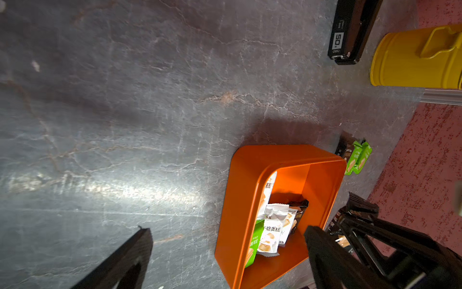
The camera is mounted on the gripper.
Still short of the yellow pen bucket at <417, 57> after the jaws advance 10 cm straight ahead?
Yes

how far do I still have to push forward to be even with the orange storage box at <302, 157>
(Unit: centimetres) Answer in a sentence.
The along-axis distance from the fingertips to the orange storage box at <302, 157> works out to 11.5 cm.

If the gripper were to line up with the black stapler at <355, 12>, would it shift left or right? Answer in a sentence.
The black stapler at <355, 12> is positioned to the gripper's right.

